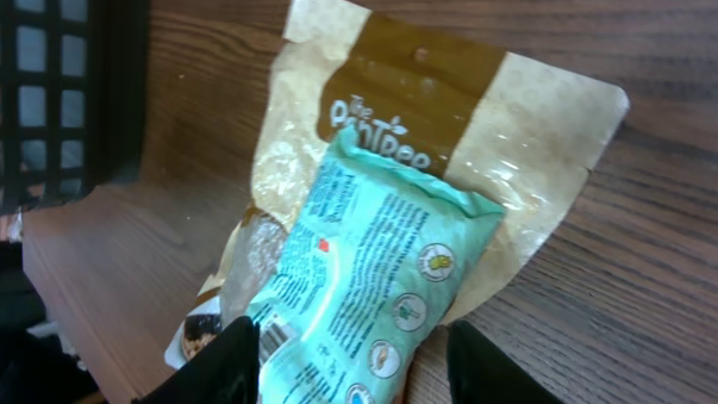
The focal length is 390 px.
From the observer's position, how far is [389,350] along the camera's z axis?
13.4 centimetres

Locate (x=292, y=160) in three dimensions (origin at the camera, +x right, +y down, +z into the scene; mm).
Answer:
(-33, -21, 190)

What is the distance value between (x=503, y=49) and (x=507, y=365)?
4.68 inches

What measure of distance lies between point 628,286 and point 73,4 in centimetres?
35.4

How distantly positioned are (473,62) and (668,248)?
9.3 cm

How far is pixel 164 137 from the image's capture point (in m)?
0.308

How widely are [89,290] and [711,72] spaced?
1.820ft

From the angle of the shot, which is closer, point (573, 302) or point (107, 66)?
point (573, 302)

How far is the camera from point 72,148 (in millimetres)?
287

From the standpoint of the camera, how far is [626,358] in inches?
5.13

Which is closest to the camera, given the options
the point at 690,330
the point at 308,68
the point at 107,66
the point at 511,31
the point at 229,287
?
the point at 690,330

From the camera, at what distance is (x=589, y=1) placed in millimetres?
127

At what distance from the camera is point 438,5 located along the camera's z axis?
6.26 inches

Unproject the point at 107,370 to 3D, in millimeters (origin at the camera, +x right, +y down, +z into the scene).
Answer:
(-284, 190, 438)

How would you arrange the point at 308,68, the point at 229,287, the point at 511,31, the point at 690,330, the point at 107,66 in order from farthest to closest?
the point at 107,66 → the point at 229,287 → the point at 308,68 → the point at 511,31 → the point at 690,330

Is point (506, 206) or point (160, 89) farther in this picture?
point (160, 89)

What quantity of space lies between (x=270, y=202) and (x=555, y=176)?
0.129 meters

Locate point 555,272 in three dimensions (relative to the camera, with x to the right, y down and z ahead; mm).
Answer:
(73, 26, 141)

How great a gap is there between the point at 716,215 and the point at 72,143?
14.43 inches

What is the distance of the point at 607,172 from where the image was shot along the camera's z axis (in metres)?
0.128

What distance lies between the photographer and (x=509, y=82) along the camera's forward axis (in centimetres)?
14.3

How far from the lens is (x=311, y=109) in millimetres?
185

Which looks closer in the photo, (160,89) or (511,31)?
(511,31)
